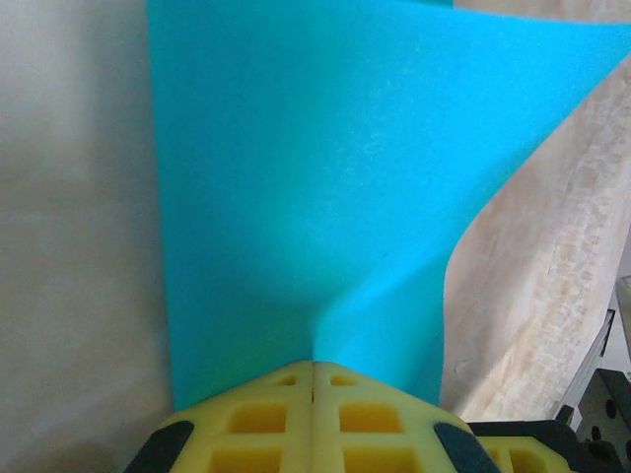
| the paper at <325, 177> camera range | 76 millimeters |
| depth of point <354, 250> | 88 millimeters |
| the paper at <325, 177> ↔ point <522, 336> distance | 211 millimeters |
